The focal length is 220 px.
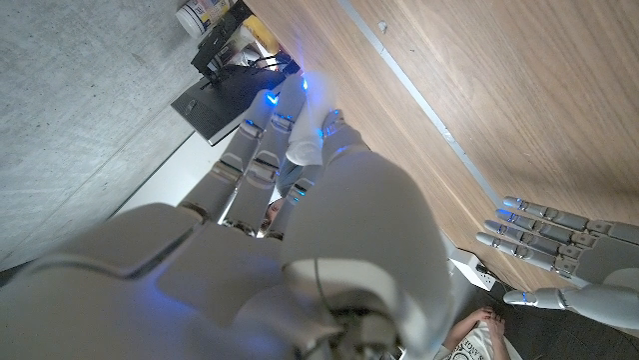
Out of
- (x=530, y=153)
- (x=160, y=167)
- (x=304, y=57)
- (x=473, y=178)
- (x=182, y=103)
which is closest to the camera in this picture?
(x=530, y=153)

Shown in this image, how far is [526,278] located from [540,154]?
46.8 centimetres

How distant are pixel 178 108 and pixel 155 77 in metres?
0.30

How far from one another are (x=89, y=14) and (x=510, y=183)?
3.871 ft

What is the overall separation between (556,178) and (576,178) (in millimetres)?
21

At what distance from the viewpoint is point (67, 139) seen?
0.94 m

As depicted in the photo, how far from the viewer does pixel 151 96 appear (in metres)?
1.20

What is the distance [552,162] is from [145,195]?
253.0cm

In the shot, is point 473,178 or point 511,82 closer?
point 511,82

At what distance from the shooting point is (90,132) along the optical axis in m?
1.02

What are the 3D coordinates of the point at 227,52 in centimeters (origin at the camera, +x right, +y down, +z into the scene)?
(-41.0, -57.2, 103.1)

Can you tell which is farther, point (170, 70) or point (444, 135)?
point (170, 70)

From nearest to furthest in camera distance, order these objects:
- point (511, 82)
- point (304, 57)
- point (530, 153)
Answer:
point (511, 82)
point (530, 153)
point (304, 57)

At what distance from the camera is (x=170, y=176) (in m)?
2.08

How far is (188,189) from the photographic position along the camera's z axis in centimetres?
211.8

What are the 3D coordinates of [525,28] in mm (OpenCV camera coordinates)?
(234, -161, 246)

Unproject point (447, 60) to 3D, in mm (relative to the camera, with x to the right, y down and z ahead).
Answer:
(197, -171, 328)

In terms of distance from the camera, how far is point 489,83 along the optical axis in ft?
1.02

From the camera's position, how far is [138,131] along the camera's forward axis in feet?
4.43

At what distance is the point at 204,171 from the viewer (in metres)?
2.17

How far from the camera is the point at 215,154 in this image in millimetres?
2222

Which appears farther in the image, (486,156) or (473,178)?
(473,178)

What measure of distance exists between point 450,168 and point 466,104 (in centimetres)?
17.0
